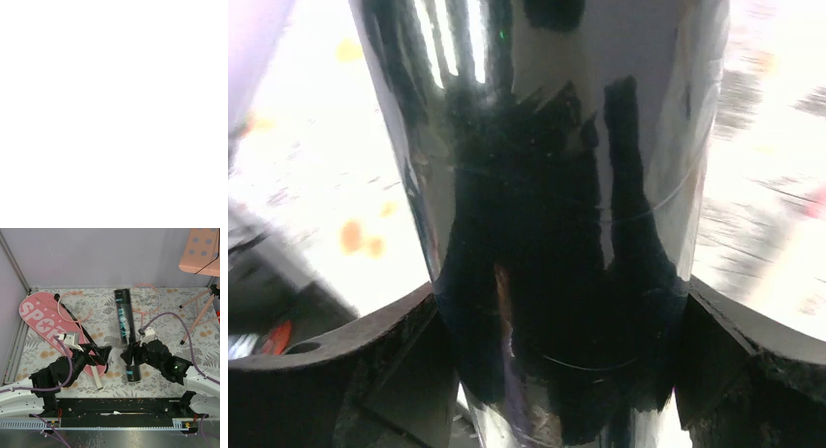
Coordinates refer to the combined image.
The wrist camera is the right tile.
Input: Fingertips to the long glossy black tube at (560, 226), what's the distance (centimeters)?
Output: 8.5 cm
